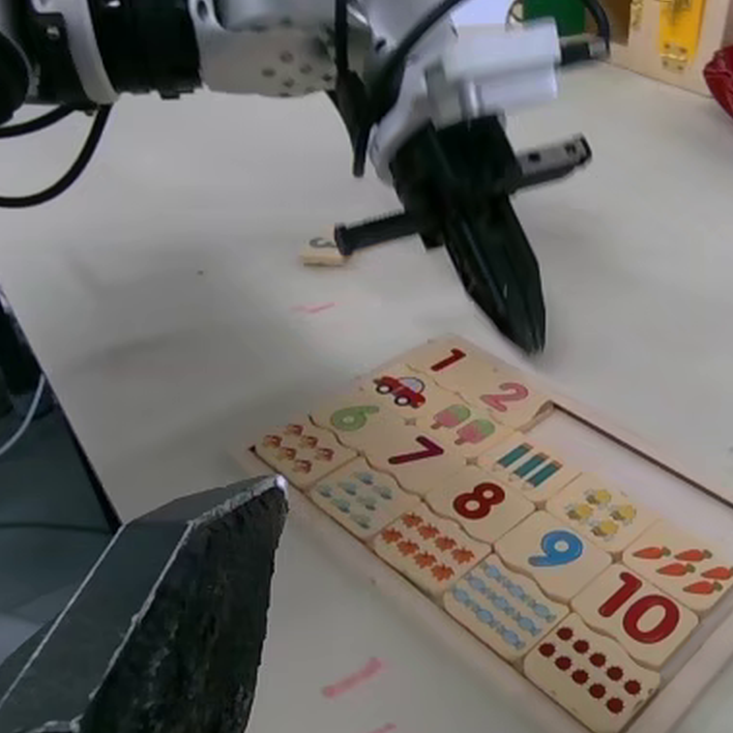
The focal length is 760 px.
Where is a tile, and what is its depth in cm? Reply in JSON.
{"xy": [579, 668], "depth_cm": 23.6}
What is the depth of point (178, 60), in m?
0.337
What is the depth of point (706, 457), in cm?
31.5
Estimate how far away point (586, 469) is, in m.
0.306
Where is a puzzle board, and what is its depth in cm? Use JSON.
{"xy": [596, 581], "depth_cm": 26.2}
